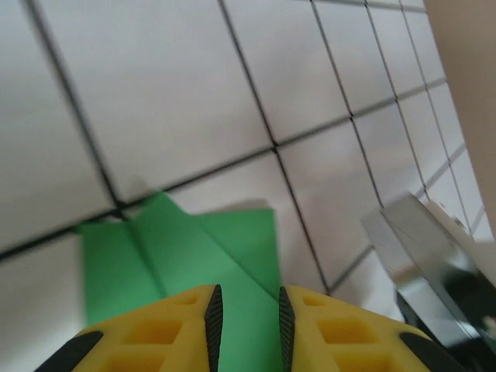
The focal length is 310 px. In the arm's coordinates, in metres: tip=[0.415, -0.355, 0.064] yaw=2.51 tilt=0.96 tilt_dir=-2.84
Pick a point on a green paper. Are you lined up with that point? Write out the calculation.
Green paper: at (119, 284)
Going straight down, the gripper lands at: (173, 289)
Gap right in the image: about -0.023 m
Gap up in the image: about 0.002 m
Image right, in the arm's axes = (cos(yaw), sin(yaw)) = (cos(2.51), sin(2.51)) = (-0.807, 0.590)
Image up, in the arm's axes = (-sin(yaw), cos(yaw)) = (-0.590, -0.807)
Move = gap right * image right + gap up * image up = -0.023 * (-0.807, 0.590) + 0.002 * (-0.590, -0.807) = (0.017, -0.015) m
Target = tip + move = (0.415, -0.355) + (0.017, -0.015) = (0.432, -0.370) m
Distance to move = sqrt(0.017^2 + (-0.015)^2) = 0.023 m
Lined up (within 0.02 m)? 0.023 >= 0.02, so no
